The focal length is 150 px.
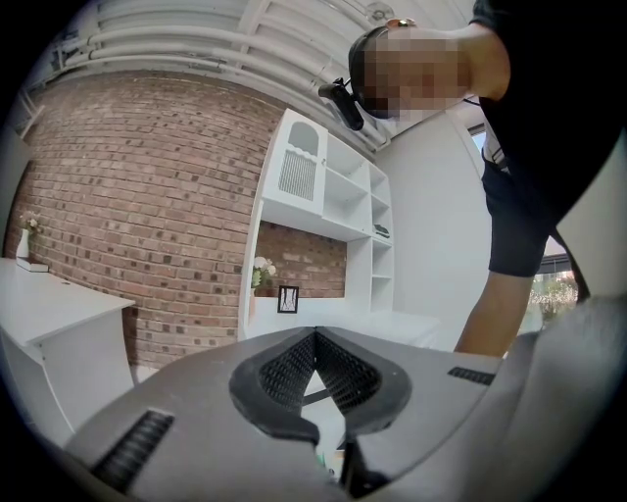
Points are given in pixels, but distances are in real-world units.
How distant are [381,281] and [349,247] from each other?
1.255 ft

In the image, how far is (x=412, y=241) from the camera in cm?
121.9

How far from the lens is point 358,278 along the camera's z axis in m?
1.02

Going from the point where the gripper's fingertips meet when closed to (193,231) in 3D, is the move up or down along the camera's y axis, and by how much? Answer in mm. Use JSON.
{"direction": "up", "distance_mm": 157}

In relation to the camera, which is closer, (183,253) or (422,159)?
(183,253)

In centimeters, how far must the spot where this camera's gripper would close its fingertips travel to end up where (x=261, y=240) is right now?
84.2

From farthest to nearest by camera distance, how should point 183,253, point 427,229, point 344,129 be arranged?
point 344,129 → point 427,229 → point 183,253

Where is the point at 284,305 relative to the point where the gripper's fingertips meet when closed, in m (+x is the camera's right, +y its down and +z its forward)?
(-0.186, 0.253, 0.684)

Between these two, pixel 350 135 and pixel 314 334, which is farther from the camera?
pixel 350 135

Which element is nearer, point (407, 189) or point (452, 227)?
point (452, 227)

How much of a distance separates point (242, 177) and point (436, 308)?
172.4 cm

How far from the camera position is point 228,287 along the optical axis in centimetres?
73.8

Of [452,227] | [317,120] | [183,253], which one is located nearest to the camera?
[183,253]

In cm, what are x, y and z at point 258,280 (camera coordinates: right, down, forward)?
(-28.7, 14.8, 69.6)

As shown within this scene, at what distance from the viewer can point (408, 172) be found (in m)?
1.32

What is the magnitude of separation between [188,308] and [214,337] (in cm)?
21.2

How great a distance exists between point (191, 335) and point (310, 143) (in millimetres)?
1287

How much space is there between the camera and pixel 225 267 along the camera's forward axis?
743mm

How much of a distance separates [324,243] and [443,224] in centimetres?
102.9

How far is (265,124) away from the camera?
37.61 inches

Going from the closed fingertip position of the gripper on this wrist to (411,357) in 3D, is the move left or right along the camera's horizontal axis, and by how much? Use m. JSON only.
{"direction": "right", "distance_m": 0.039}

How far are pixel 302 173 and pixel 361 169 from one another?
66.8 centimetres

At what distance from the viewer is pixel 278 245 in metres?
0.93

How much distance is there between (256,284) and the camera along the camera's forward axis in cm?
70.2

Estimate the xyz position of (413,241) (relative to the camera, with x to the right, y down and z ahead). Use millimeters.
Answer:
(896, -86, 1212)

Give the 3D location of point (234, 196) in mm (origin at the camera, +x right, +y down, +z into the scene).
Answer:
(-496, -332, 804)

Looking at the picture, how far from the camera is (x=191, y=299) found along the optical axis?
24.46 inches
